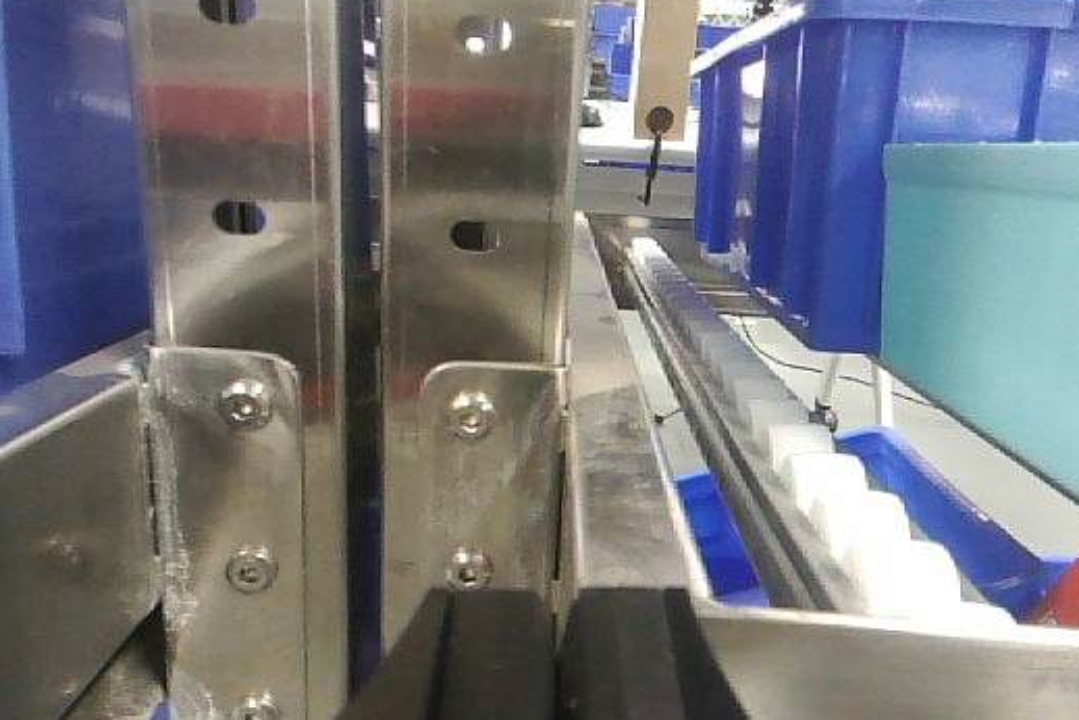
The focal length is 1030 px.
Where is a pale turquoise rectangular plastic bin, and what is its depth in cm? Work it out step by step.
Position in the image: (1057, 271)
Edge pixels: (1054, 144), (1054, 479)
Span in pixels = 479 - 144 = 335 px
Real span: about 10.8 cm
Depth = focal length * real span / span in pixels = 1030 * 10.8 / 335 = 33.2 cm
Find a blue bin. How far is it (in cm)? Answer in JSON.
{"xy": [867, 65], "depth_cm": 48.6}
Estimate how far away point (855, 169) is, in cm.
49.7
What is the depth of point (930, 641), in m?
0.13
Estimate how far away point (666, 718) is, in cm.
8.3
